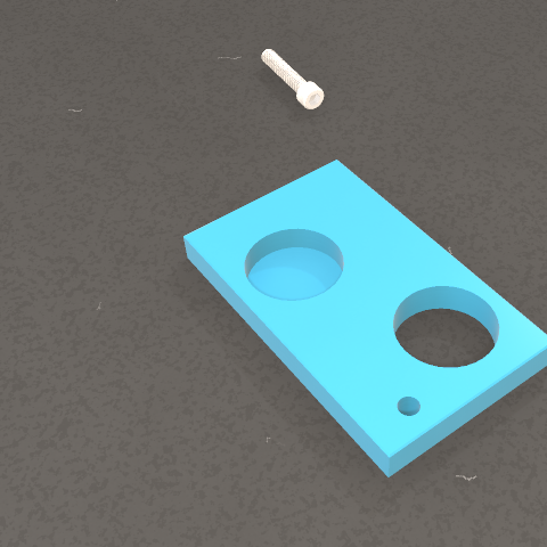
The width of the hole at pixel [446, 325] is 3.1 centimetres.
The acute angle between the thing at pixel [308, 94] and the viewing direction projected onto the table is 26°.
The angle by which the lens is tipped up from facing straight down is 43°.
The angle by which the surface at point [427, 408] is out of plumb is 90°.
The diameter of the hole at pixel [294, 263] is 3.1 centimetres.
